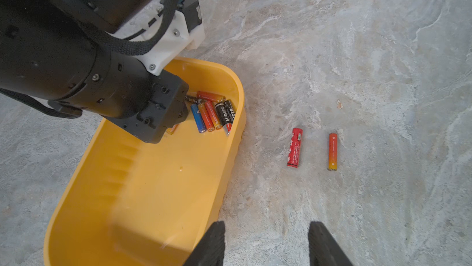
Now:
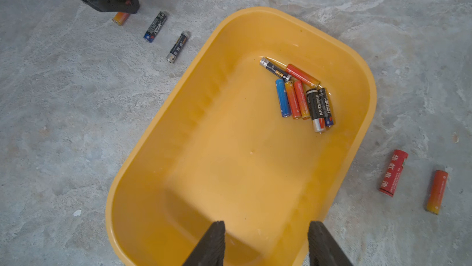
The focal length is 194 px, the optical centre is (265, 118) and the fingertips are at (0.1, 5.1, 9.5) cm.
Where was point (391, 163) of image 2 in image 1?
[291, 140]
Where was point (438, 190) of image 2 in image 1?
[331, 149]
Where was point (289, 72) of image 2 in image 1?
[199, 97]
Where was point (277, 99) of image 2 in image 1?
[193, 120]
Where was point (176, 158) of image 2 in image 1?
[116, 195]
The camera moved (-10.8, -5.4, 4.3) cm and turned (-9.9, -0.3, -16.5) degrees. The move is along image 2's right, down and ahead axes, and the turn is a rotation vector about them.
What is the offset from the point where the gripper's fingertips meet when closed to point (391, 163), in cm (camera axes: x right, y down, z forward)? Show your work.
In image 1: (291, 140)
Lens distortion: small
With the camera's turn undone = (291, 140) rotated by (9.9, 0.3, 16.5) degrees = (289, 113)
Disparity in x = 289 - 391 = -102 px
Pixels from centre = 289 - 265 = 24 px
Depth = (focal length * move right - pixels from centre * move ahead) / disparity = (194 * (-10.8) - 24 * 4.3) / (-102) = (-2095.2 - 103.2) / (-102) = -2198.4 / (-102) = 21.6 cm
Right of the camera ~ 14.0 cm
Down from the camera ~ 4.6 cm
Offset = (right, down, depth) - fingertips = (14.0, 4.6, 21.6) - (0.1, 5.1, 9.5) = (13.9, -0.5, 12.1) cm
Would closing now pinch that exact spot? no
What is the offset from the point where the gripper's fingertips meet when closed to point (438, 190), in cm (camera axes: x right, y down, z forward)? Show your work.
In image 1: (331, 149)
Lens distortion: small
With the camera's turn undone = (331, 149) rotated by (9.9, 0.3, 16.5) degrees = (324, 133)
Disparity in x = 324 - 438 = -114 px
Pixels from centre = 324 - 265 = 59 px
Depth = (focal length * move right - pixels from centre * move ahead) / disparity = (194 * (-10.8) - 59 * 4.3) / (-114) = (-2095.2 - 253.7) / (-114) = -2348.9 / (-114) = 20.6 cm
Right of the camera ~ 18.4 cm
Down from the camera ~ 7.0 cm
Offset = (right, down, depth) - fingertips = (18.4, 7.0, 20.6) - (0.1, 5.1, 9.5) = (18.3, 1.9, 11.1) cm
Would closing now pinch that exact spot? no
